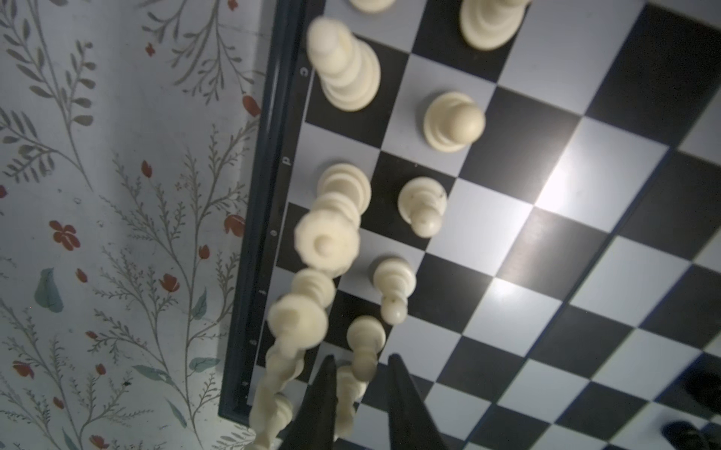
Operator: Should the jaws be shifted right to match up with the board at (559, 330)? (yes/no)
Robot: Yes.
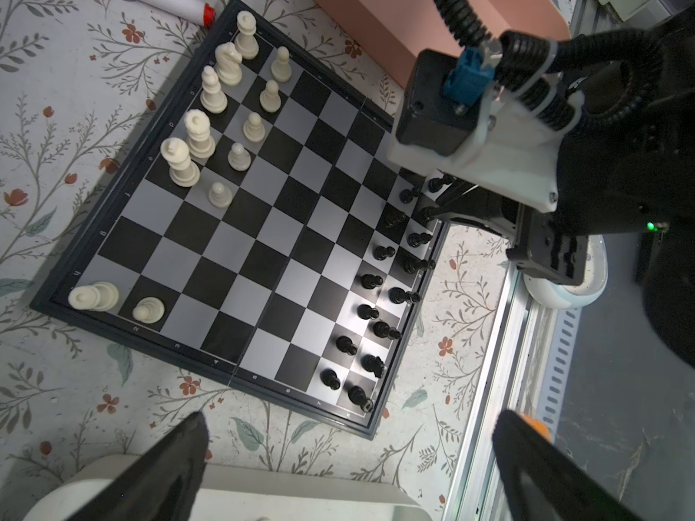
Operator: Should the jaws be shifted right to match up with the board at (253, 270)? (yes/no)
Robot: No.
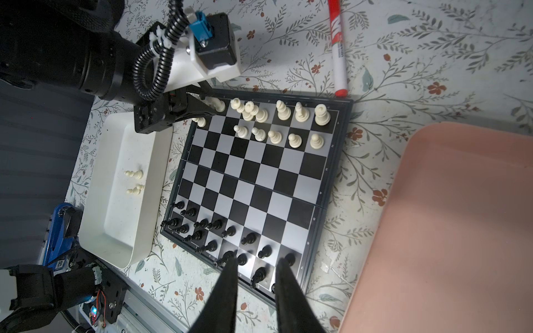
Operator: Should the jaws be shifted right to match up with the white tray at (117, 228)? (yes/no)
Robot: No.
